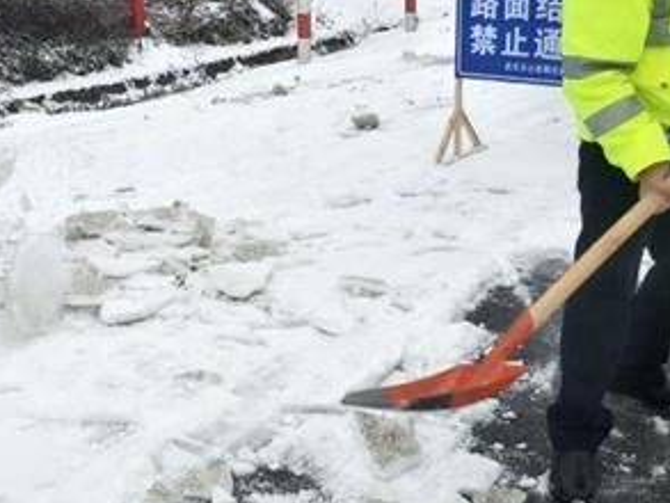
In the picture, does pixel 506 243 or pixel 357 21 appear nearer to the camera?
pixel 506 243

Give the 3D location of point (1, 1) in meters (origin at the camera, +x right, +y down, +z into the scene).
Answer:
(-2.99, -2.25, 9.51)

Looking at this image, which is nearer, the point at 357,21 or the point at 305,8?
the point at 305,8

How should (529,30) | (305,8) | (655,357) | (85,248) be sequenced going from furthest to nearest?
(305,8)
(529,30)
(85,248)
(655,357)

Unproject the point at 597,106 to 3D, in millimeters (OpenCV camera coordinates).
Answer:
(647, -357, 2570)

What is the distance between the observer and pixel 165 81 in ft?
30.9

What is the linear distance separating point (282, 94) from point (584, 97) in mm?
5838

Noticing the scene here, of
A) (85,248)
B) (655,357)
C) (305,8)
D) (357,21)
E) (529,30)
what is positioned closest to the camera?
(655,357)

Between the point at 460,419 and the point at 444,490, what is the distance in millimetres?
429

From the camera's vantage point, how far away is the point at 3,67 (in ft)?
28.9

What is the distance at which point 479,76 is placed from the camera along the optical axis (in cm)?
638

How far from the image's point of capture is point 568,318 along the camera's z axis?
9.61 ft

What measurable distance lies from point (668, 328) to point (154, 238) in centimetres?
238

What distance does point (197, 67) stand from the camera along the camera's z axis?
32.2 ft

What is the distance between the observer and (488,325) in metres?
4.07

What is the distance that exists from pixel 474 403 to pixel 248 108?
4916 mm

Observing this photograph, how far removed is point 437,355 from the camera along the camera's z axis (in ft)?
12.4

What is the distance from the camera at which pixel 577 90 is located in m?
2.59

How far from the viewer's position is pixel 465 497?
9.77ft

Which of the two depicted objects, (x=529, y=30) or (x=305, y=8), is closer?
(x=529, y=30)

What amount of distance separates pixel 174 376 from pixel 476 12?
3576 millimetres

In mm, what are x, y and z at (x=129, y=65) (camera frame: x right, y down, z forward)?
(-1872, -1700, 9644)

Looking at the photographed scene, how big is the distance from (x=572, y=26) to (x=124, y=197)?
343 centimetres
